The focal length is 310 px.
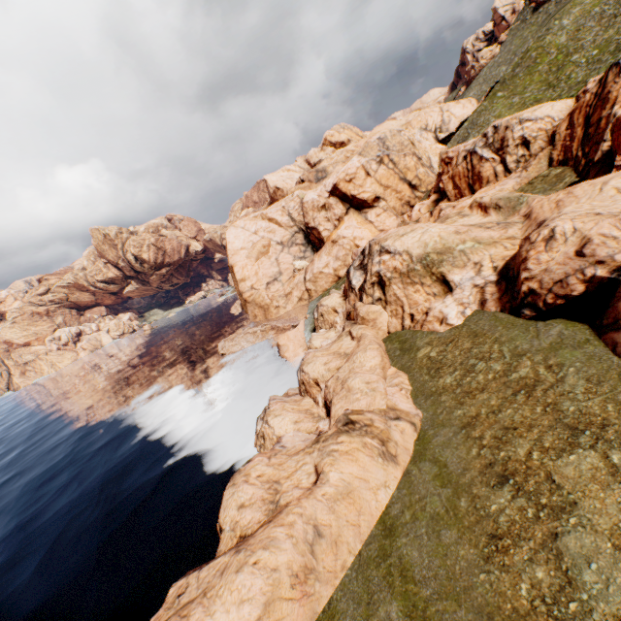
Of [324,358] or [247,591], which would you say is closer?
[247,591]

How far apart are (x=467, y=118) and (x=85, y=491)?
3637 inches

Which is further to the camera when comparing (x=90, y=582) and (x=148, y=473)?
(x=148, y=473)

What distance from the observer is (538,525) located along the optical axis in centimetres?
940

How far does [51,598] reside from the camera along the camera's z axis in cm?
1756

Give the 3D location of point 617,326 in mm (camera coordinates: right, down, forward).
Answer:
(12502, 652, 12641)

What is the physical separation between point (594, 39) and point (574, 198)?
6034 centimetres

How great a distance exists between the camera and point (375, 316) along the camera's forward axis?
26.2 metres

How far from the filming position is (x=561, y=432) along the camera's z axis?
1126cm

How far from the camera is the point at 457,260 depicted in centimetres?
2236

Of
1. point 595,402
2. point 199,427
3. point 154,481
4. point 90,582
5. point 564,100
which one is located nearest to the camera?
point 595,402

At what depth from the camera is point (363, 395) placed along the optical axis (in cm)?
1772

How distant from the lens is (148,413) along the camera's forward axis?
3816 centimetres

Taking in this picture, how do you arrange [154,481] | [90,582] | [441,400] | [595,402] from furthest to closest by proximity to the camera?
[154,481] → [90,582] → [441,400] → [595,402]

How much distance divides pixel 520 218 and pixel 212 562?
30.2m

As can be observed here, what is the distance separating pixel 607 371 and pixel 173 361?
5977 centimetres

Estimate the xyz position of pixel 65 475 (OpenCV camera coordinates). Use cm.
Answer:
(-2486, 1678, 3150)

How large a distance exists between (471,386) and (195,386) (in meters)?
34.3

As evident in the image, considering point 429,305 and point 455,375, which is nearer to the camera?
point 455,375

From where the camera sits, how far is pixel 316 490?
11.4 m

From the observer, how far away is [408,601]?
387 inches

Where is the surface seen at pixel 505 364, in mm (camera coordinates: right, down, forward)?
(9668, 2676, 15430)

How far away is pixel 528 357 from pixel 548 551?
8477mm
